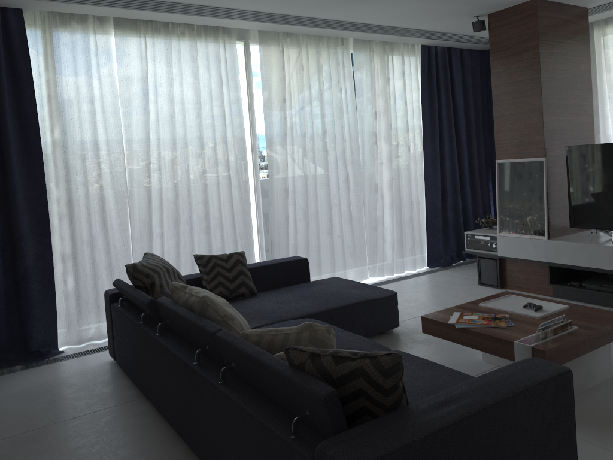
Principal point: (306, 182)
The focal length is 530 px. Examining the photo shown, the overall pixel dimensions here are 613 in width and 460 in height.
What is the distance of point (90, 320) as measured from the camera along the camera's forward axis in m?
4.18

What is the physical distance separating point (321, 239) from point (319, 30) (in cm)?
204

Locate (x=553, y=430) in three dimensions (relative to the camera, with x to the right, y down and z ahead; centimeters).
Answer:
(84, 85, 181)

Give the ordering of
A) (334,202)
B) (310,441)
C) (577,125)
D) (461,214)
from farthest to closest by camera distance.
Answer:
1. (461,214)
2. (334,202)
3. (577,125)
4. (310,441)

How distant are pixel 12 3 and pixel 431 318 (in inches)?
138

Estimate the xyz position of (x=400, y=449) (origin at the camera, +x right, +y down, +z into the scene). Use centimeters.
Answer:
(25, 72, 143)

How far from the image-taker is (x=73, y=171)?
4.13 m

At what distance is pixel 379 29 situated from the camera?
5148 millimetres

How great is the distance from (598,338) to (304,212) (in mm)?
2928

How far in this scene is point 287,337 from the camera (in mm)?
2113

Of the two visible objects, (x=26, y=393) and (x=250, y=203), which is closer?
(x=26, y=393)

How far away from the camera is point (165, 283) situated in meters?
3.41

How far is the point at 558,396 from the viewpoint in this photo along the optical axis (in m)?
1.83

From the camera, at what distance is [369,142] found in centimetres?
565

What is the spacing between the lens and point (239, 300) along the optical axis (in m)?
3.88

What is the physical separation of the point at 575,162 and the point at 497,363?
82.5 inches

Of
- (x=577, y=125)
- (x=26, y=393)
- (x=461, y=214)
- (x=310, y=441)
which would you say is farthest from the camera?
(x=461, y=214)

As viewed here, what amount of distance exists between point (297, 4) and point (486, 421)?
11.1 feet

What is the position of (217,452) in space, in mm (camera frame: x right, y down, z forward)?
(-359, 1081, 2120)

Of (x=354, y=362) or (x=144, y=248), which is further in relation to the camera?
(x=144, y=248)

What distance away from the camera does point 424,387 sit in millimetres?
2187

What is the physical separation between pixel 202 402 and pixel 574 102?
415 centimetres
